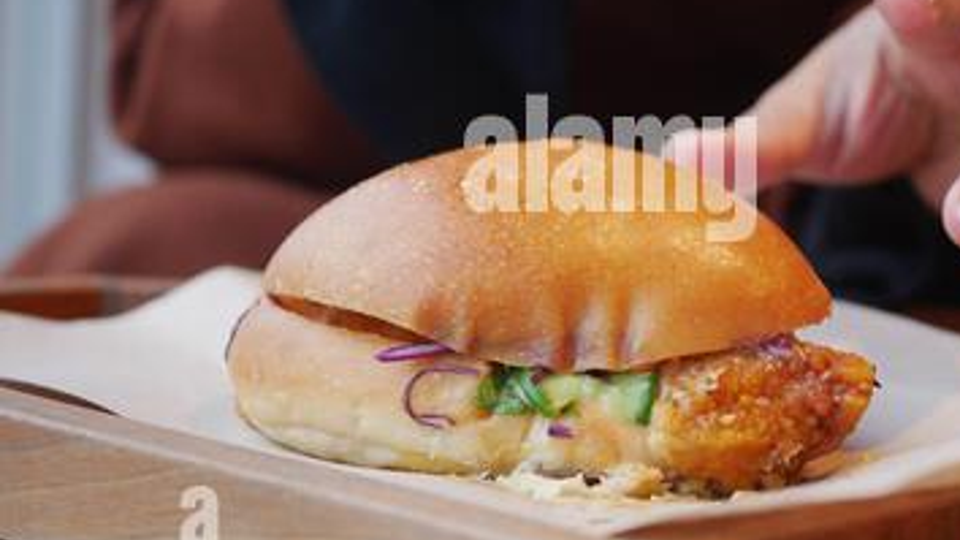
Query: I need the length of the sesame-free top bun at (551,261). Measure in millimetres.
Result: 111mm
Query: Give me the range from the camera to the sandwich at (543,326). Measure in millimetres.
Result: 593mm
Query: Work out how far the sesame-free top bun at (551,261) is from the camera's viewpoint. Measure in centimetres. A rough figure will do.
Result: 60cm
